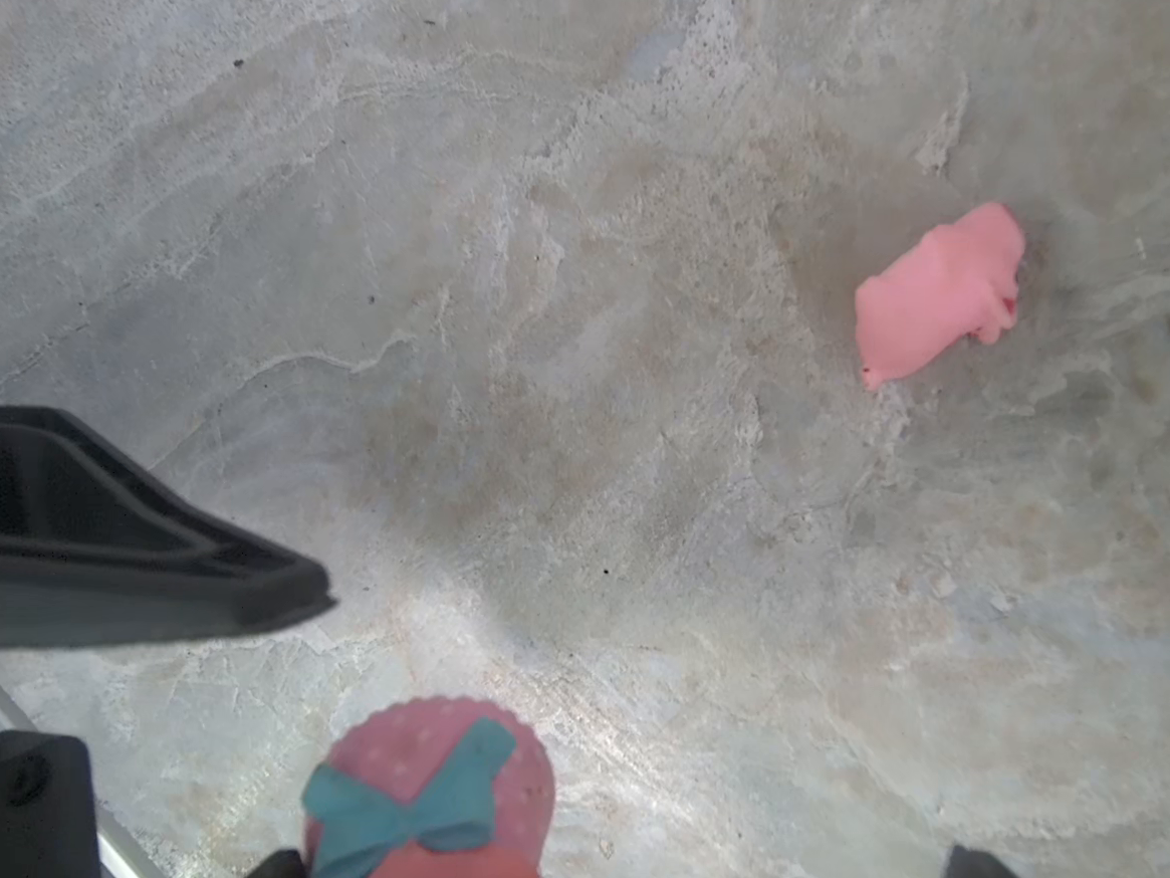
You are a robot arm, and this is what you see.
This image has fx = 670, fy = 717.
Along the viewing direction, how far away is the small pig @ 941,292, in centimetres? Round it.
17 centimetres

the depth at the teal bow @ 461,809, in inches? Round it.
3 inches

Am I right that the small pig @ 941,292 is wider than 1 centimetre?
yes

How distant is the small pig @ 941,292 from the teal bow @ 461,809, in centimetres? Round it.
16 centimetres

